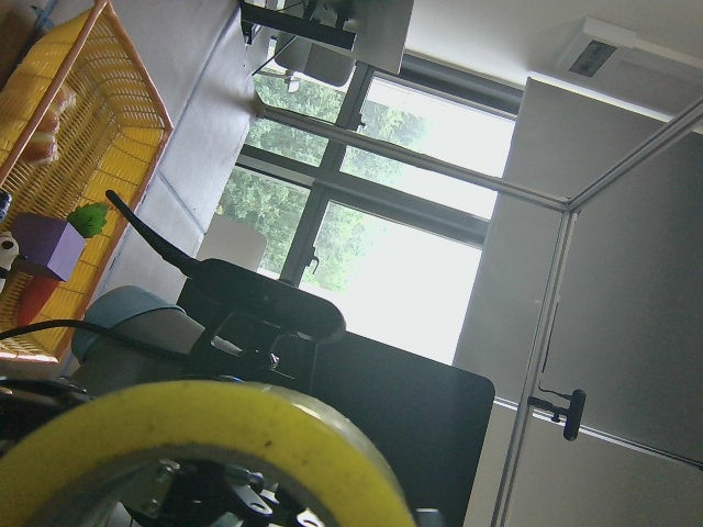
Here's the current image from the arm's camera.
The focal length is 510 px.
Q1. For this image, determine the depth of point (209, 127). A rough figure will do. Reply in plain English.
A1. From the lens, point (209, 127) is about 114 centimetres away.

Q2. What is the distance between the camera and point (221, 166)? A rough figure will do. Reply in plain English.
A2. The z-distance from the camera to point (221, 166) is 131 centimetres.

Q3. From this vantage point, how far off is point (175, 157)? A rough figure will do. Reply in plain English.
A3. The z-distance from the camera to point (175, 157) is 102 centimetres.

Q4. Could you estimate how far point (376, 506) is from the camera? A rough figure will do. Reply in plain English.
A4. The camera sees point (376, 506) at a depth of 11 centimetres.

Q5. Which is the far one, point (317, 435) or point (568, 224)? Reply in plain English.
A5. Out of point (317, 435) and point (568, 224), the one further from the camera is point (568, 224).

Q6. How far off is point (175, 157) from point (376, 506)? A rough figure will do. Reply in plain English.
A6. Point (376, 506) and point (175, 157) sit about 101 centimetres from each other.

